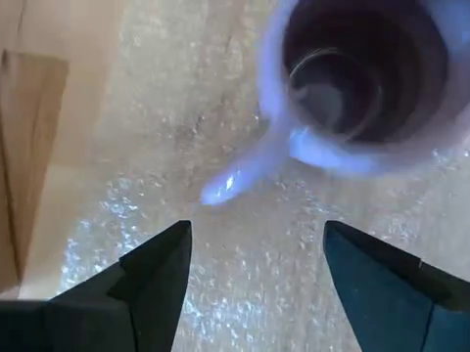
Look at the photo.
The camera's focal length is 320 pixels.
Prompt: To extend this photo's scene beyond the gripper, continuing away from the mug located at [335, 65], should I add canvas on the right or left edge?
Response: left

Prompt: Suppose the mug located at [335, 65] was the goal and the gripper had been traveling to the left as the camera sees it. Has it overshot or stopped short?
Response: overshot

